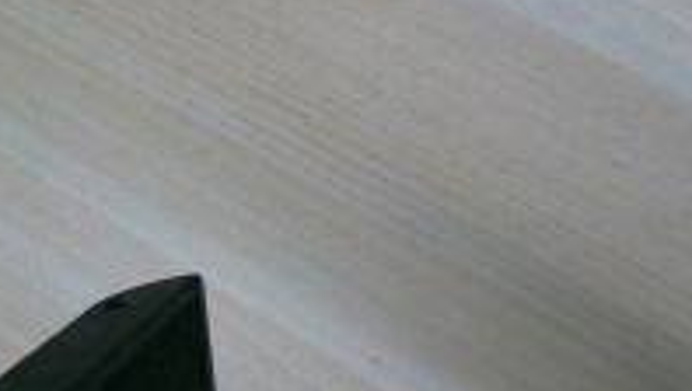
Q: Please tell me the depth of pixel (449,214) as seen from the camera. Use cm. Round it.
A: I'd say 15 cm.
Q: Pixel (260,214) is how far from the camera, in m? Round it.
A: Somewhere near 0.17 m.
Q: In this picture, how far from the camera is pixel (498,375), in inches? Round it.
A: Pixel (498,375) sits about 6 in away.
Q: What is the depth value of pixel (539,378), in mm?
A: It's roughly 143 mm from the lens.
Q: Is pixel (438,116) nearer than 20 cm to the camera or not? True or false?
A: True.
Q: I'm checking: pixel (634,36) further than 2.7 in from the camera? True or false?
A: True.
